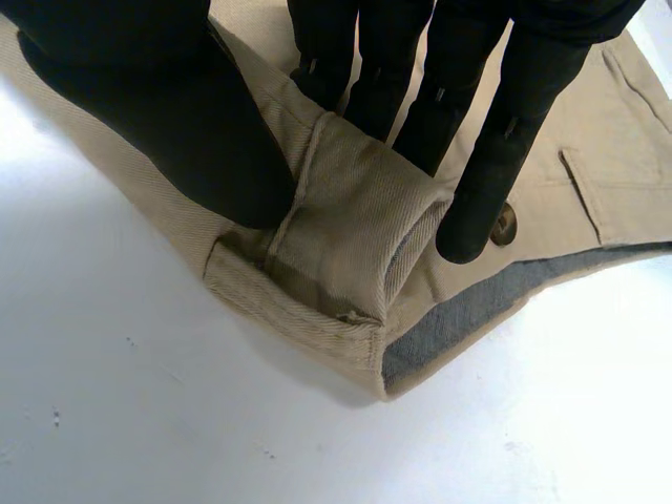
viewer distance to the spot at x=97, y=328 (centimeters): 10.8
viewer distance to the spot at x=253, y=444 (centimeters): 11.5
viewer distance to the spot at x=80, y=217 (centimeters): 11.4
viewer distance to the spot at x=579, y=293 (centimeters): 20.5
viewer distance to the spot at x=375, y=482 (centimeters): 12.9
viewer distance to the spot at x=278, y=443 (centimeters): 11.8
